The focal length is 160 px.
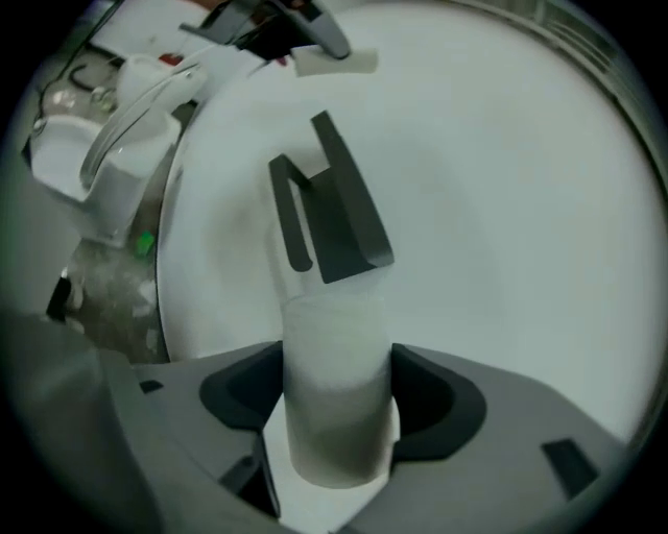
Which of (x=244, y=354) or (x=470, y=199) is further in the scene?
(x=470, y=199)

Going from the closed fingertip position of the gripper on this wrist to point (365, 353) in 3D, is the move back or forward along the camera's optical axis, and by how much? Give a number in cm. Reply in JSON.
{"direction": "back", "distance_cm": 3.5}

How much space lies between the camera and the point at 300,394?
0.225ft

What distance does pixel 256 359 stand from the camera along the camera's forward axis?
60mm

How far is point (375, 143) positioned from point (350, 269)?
0.20 metres

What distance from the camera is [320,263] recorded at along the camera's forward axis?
0.725 feet

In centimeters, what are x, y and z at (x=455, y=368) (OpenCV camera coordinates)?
(4.7, 4.0, 4.6)

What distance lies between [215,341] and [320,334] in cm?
39.2

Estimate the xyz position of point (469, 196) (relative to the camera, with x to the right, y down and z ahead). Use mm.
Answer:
(173, -91, 159)

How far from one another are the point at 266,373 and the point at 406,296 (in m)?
0.17

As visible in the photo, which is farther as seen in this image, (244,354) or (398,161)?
(398,161)

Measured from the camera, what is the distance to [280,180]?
0.538 feet

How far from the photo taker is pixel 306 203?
9.20 inches

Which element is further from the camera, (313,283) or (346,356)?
(313,283)

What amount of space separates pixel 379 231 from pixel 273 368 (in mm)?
103

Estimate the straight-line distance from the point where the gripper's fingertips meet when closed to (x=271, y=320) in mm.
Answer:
183

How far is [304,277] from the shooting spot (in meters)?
0.23

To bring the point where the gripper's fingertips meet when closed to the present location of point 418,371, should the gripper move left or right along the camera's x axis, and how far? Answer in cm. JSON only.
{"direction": "right", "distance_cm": 4.3}

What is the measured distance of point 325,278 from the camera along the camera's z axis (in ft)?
0.71

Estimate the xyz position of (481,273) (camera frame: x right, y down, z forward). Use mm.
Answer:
(175, 9, 150)

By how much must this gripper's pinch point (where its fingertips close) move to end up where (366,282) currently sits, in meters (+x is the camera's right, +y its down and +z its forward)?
(0.046, -0.033, 0.092)

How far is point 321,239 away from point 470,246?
0.19 meters

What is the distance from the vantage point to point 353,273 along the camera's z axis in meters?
0.20

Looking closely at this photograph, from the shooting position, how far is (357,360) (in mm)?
70

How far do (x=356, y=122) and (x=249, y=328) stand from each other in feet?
1.40
